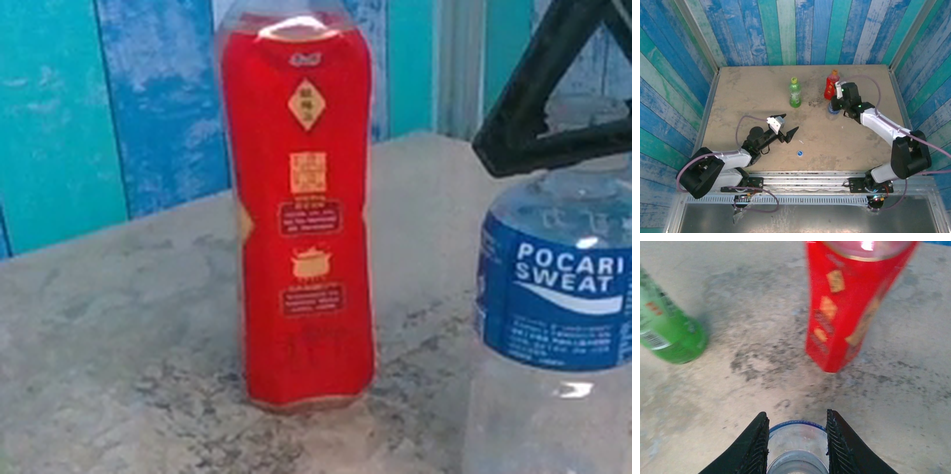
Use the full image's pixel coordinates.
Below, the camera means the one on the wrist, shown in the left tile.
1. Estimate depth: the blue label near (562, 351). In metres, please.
About 0.304m.
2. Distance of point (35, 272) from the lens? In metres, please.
About 0.595m.
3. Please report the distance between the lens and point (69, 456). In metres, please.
About 0.404m.
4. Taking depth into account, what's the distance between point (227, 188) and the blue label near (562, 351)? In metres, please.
About 0.485m.
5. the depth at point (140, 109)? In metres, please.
About 0.689m.
